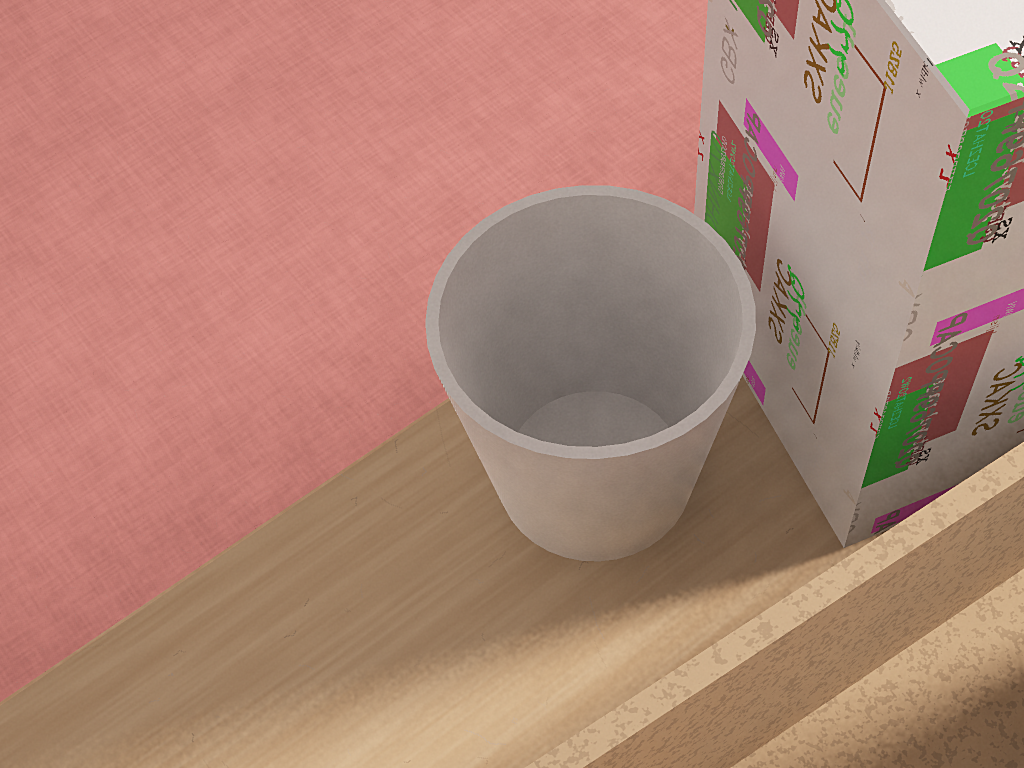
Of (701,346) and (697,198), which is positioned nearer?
(701,346)

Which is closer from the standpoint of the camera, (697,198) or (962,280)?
(962,280)

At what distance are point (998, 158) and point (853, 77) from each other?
3.5cm

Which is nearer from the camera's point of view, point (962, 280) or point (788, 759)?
point (962, 280)

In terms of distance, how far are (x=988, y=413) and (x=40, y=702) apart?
0.245 meters

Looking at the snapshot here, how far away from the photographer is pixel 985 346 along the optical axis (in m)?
0.330

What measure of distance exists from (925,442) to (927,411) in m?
0.016

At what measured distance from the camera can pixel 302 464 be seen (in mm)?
1470

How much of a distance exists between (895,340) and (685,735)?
93 mm

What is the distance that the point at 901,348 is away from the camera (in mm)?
315

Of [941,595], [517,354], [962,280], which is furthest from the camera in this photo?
[517,354]

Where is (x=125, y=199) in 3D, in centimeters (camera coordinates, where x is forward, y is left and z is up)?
(165.6, 42.0, 20.0)

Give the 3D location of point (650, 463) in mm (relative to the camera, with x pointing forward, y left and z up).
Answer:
(337, -31, -18)

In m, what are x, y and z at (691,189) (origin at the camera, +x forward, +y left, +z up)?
(1.616, -0.190, 0.206)

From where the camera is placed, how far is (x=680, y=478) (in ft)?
1.184

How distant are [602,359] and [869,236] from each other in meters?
0.115

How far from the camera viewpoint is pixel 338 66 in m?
1.740

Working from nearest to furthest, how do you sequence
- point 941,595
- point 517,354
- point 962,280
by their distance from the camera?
point 962,280 < point 941,595 < point 517,354

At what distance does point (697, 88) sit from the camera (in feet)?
5.543

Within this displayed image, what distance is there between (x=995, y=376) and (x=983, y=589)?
0.063 m

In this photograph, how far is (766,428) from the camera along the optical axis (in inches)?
16.40

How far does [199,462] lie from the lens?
1.478m

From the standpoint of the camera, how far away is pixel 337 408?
4.922ft
